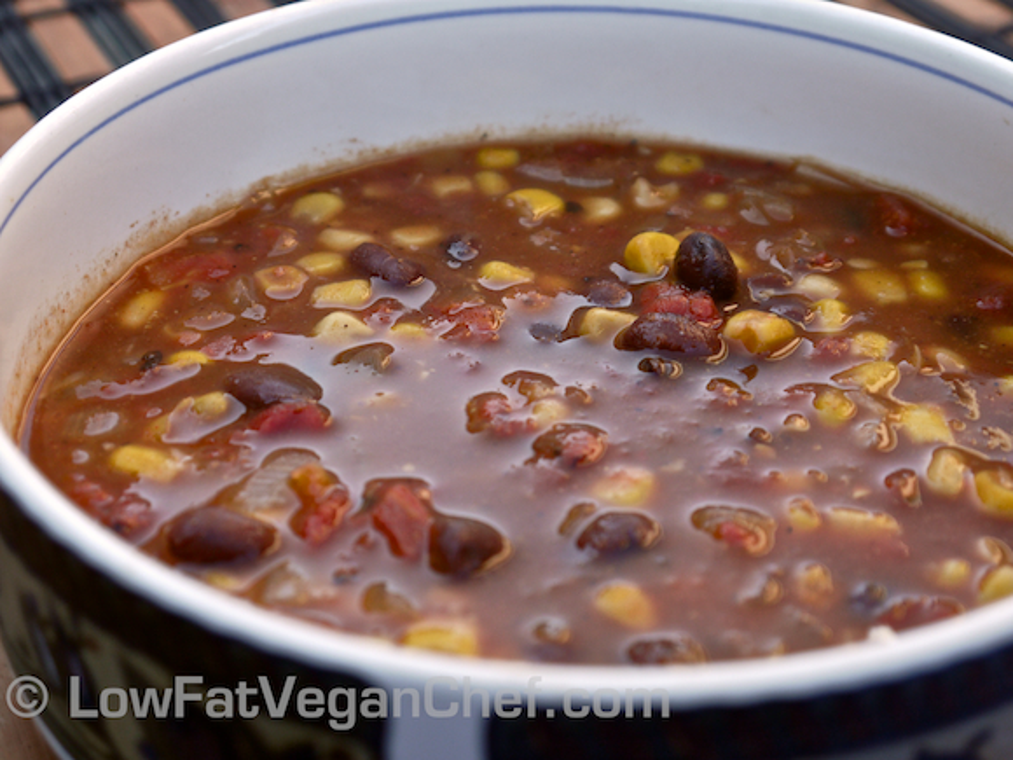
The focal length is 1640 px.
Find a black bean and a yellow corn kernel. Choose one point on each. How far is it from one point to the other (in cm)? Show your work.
Black bean: pixel (219, 537), depth: about 18.4 cm
Yellow corn kernel: pixel (444, 636), depth: about 17.5 cm
Difference across the image: about 2.7 cm
Depth difference = 18.4 - 17.5 = 0.9 cm
Straight-line distance = sqrt(difference across the image^2 + depth difference^2) = sqrt(2.7^2 + 0.9^2) = 2.8 cm
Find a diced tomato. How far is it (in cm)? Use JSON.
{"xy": [318, 504], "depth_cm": 19.4}
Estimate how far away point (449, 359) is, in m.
0.218
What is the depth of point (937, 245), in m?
0.242
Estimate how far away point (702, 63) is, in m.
0.252
